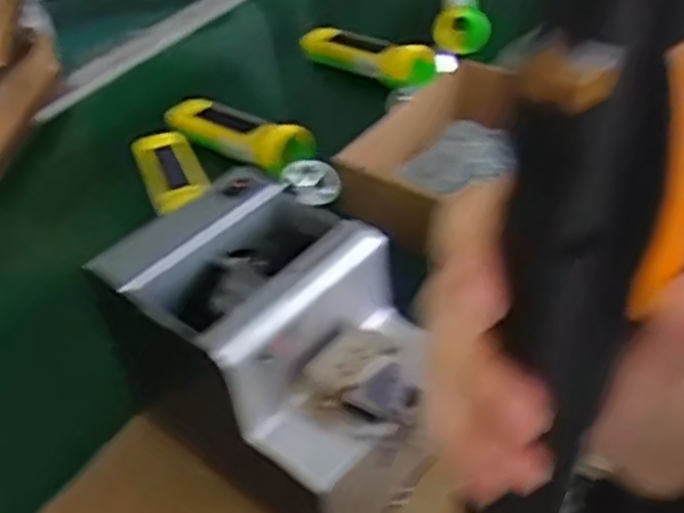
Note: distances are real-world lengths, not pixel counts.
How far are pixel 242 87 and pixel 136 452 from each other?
767mm

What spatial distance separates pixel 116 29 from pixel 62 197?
0.264 meters

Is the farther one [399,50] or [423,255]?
[399,50]

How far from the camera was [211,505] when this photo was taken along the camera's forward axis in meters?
0.501

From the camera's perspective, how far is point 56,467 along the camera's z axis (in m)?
1.030

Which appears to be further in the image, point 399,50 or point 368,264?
point 399,50

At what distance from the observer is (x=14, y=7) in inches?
33.45

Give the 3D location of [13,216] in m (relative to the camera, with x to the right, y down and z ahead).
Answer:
(-0.371, -0.046, 0.920)

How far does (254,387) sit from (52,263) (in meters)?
0.632

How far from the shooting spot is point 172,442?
0.532 meters

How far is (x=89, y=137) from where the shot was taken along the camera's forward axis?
3.060 feet

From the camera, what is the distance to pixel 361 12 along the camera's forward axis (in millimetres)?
1662

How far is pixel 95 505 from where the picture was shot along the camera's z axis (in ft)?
1.696

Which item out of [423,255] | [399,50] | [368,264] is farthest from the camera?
[399,50]

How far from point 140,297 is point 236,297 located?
0.057m

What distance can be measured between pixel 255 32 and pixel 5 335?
531mm

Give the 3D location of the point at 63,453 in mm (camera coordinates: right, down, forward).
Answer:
(-351, 248, 1031)

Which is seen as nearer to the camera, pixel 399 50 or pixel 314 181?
pixel 314 181

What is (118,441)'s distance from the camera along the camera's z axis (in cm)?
54.5

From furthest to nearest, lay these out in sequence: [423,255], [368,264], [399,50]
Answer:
[399,50] > [423,255] > [368,264]

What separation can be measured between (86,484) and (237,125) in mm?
382

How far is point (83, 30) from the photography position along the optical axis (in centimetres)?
104.5

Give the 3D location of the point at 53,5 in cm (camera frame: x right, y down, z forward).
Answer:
(-36.8, -32.2, 102.8)
